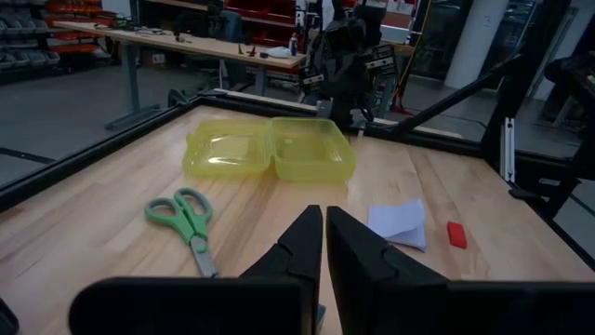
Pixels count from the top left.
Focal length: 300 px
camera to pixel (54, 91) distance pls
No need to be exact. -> around 307 centimetres
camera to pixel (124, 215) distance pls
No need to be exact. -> around 37 centimetres
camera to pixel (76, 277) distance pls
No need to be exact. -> around 29 centimetres
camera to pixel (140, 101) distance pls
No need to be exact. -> around 296 centimetres
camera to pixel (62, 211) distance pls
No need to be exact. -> around 36 centimetres
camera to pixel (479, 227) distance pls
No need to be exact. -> around 46 centimetres
